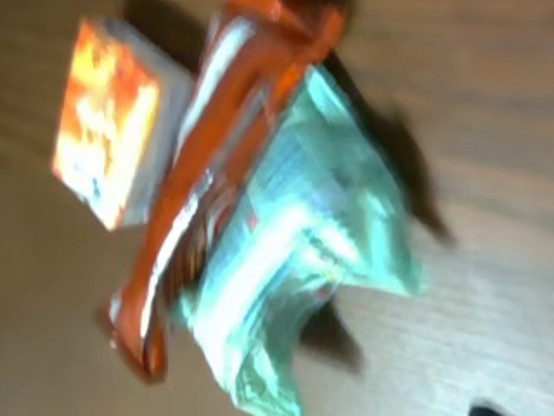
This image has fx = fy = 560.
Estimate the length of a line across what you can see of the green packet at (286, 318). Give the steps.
Actual size ≈ 10.4 cm
Edge pixels: (237, 407), (379, 155)
Size in pixels = √((379 - 237)² + (407 - 155)²) = 289 px
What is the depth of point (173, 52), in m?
0.238
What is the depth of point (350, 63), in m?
0.195
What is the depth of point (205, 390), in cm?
28.6
